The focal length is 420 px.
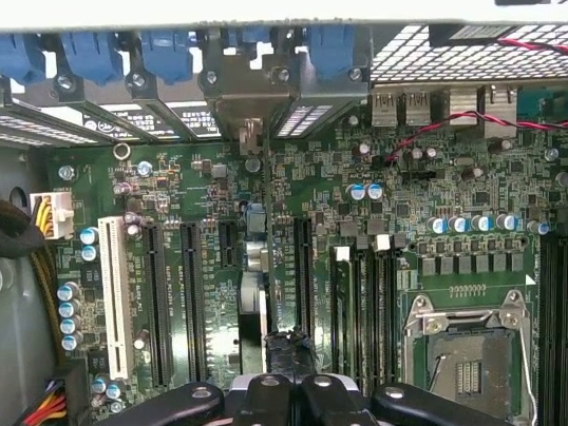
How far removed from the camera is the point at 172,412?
91mm

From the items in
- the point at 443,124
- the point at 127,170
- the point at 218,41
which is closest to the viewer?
the point at 218,41

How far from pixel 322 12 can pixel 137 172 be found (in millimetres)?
167

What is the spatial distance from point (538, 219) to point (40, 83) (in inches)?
10.04

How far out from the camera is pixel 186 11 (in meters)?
0.077

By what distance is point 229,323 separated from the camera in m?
0.230

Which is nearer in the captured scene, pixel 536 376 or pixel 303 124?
pixel 303 124

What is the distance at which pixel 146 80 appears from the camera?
11.3 cm

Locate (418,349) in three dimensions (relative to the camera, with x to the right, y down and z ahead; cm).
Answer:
(7.8, 7.9, 24.1)

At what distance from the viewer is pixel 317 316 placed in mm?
234

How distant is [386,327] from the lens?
0.239 meters

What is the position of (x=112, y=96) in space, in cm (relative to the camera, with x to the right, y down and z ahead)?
(-5.1, -3.5, 12.2)

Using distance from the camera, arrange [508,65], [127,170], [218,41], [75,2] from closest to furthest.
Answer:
1. [75,2]
2. [218,41]
3. [508,65]
4. [127,170]

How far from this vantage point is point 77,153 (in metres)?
0.217

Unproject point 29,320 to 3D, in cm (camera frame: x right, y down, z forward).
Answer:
(-12.9, 5.4, 20.3)

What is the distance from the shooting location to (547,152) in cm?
24.2

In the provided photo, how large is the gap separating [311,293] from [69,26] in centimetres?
18.4

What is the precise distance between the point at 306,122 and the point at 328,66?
58 mm

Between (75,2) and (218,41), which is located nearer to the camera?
(75,2)

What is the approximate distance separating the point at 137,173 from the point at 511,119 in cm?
19.4

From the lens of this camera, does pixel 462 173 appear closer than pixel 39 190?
No

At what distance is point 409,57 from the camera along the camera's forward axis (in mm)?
156

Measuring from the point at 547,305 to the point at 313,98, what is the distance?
0.213 metres
